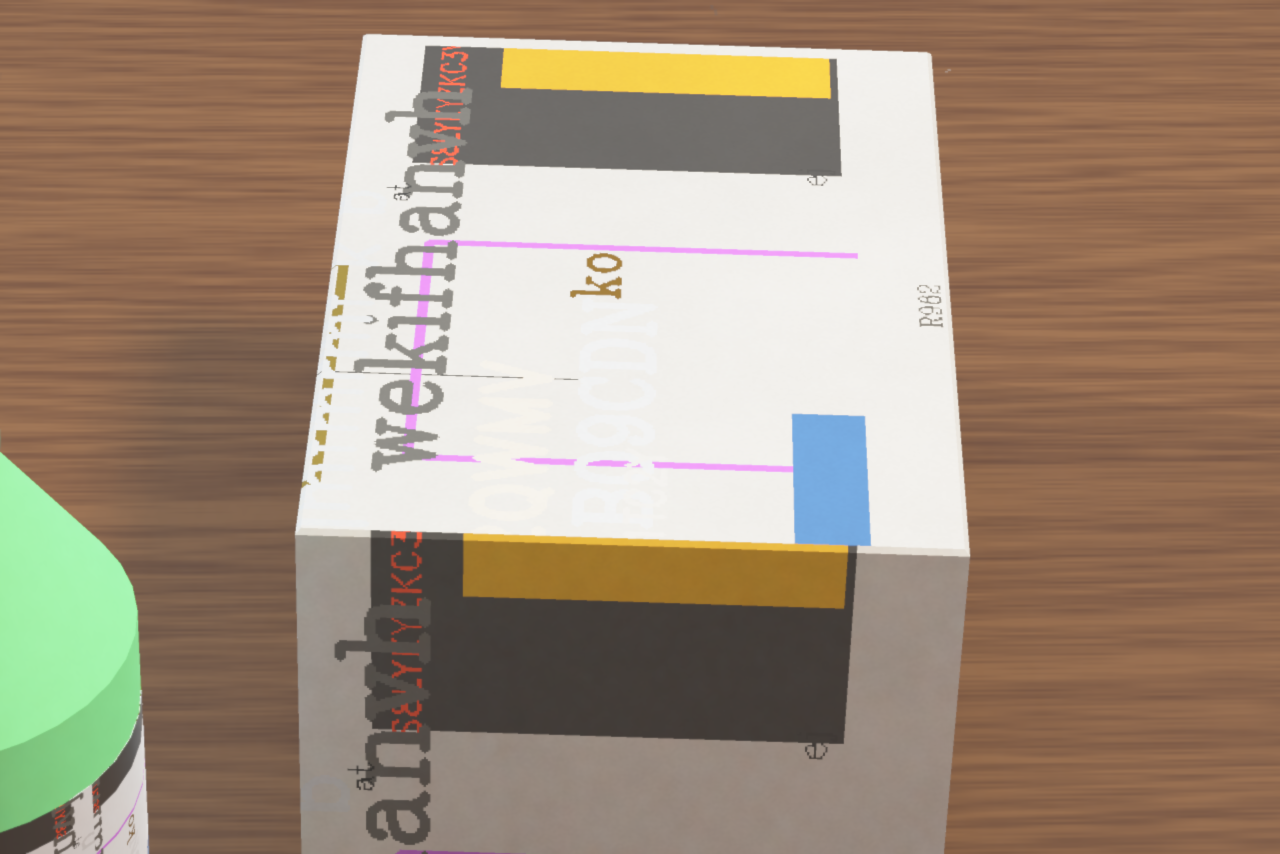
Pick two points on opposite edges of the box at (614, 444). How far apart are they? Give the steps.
True size ≈ 10.2 cm
Endpoints: (308, 444), (960, 444)
Apparent size = 960 - 308 = 652 px
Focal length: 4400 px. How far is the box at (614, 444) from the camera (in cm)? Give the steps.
Depth = focal length × true size / apparent size = 4400 × 10.2 / 652 = 68.8 cm
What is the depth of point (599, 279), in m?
0.730
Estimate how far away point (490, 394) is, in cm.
70.1
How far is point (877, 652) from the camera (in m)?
0.681
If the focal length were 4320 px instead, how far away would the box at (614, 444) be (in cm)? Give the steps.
Depth = focal length × true size / apparent size = 4320 × 10.2 / 652 = 67.6 cm
